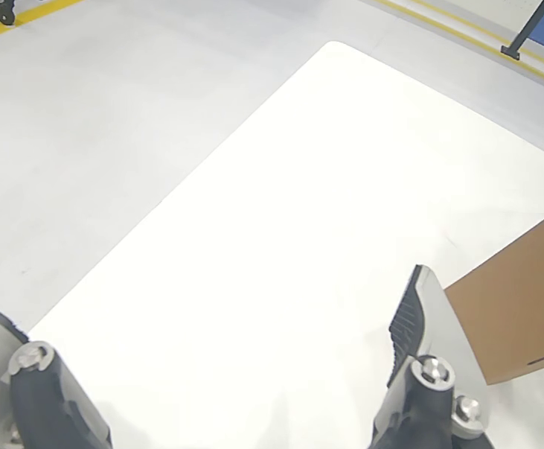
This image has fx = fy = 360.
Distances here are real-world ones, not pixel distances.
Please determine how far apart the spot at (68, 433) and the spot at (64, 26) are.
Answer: ~2.06 m
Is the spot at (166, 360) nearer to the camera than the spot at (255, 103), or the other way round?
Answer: the spot at (166, 360)
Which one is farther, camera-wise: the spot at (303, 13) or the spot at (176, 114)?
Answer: the spot at (303, 13)
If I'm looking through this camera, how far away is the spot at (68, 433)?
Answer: ~0.07 m
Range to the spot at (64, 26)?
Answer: ~1.62 m
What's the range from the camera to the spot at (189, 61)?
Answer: ~1.67 m
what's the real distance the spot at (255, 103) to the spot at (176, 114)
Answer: ~0.36 m
